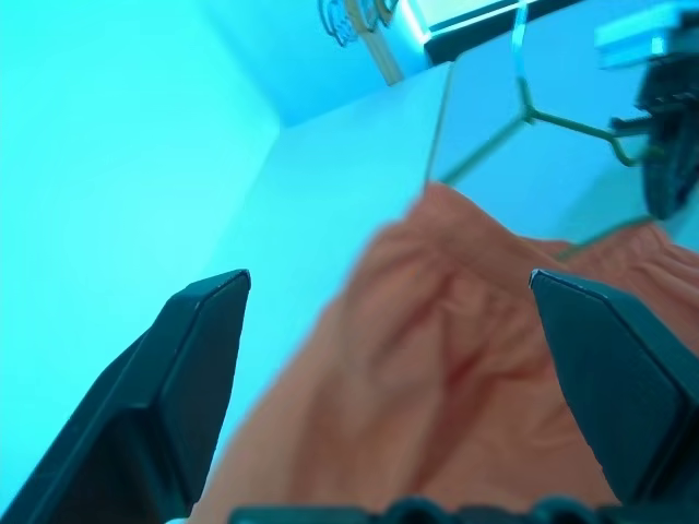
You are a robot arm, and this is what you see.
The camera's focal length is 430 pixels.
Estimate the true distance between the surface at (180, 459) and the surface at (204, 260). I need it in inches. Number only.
26.9

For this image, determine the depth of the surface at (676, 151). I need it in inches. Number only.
11.3

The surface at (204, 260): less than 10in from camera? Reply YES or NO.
NO

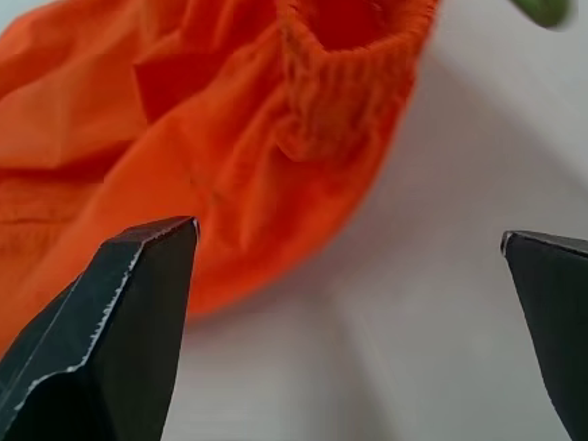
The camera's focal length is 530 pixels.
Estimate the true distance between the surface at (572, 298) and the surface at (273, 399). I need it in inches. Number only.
3.3

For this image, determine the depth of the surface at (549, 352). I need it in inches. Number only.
3.4

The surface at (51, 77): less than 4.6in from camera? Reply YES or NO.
NO

